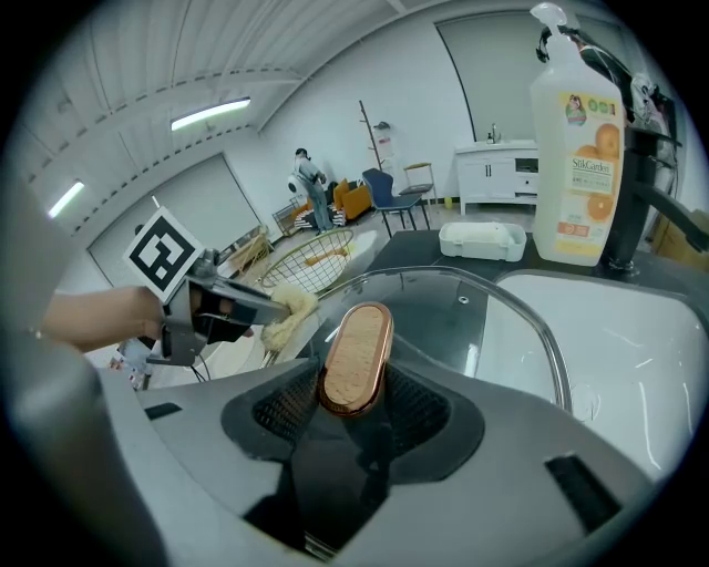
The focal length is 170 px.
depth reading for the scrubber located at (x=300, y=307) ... 22 cm
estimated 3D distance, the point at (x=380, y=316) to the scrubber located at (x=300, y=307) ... 14 cm
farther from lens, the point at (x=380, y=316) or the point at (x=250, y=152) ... the point at (x=250, y=152)
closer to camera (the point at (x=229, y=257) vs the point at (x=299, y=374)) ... the point at (x=299, y=374)
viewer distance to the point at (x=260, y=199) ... 360 cm
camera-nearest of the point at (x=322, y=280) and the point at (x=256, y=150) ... the point at (x=322, y=280)
